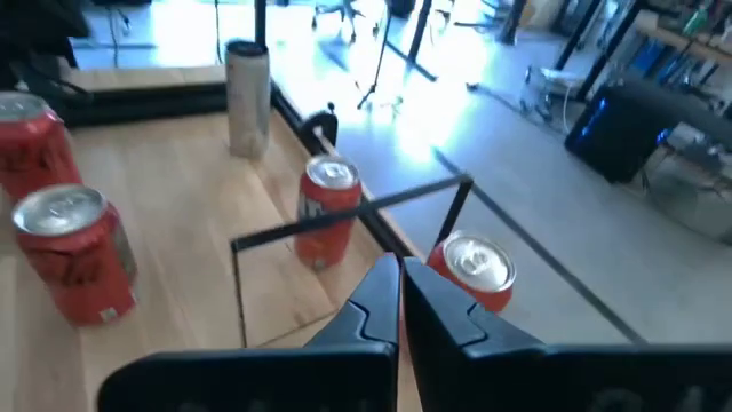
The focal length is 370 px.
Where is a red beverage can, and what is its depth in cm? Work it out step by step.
Location: (469, 259)
Opposite edges: (444, 241), (511, 292)
Size in pixels = √((511 - 444)² + (292 - 241)²) = 84 px
Real size ≈ 5.8 cm
Distance = focal length · real size / size in pixels = 370 · 5.8 / 84 = 25.5 cm
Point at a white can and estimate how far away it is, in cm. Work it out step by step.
Location: (247, 55)
Opposite edges: (248, 41), (248, 157)
Size in pixels = 157 - 41 = 116 px
Real size ≈ 16.1 cm
Distance = focal length · real size / size in pixels = 370 · 16.1 / 116 = 51.4 cm
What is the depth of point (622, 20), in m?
2.769
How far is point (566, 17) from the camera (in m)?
5.075
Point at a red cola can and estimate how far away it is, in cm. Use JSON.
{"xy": [70, 232], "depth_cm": 26.8}
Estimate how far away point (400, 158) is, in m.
2.248
